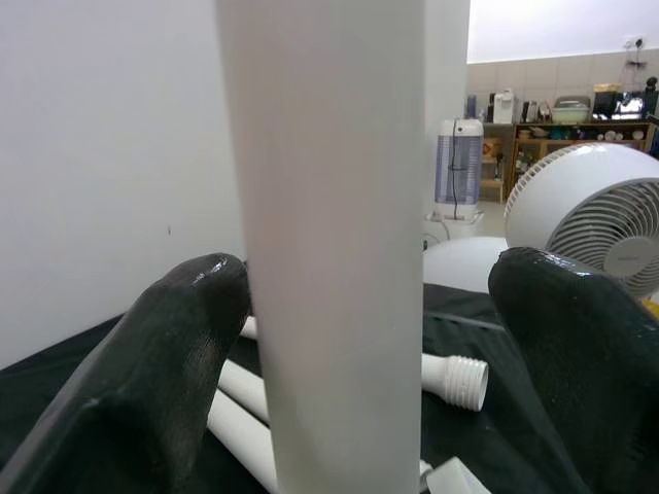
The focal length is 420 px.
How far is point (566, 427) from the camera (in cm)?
7.1
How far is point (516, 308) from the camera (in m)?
0.09
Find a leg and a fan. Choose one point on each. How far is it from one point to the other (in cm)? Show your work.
Leg: pixel (330, 258), depth ≈ 7.4 cm
Fan: pixel (587, 206), depth ≈ 47.9 cm
Offset in the image plane ≈ 29.6 cm
Depth offset = 47.9 - 7.4 = 40.5 cm
Straight-line distance = √(offset in the image plane² + depth offset²) = √(29.6² + 40.5²) = 50.2 cm
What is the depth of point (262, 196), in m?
0.07
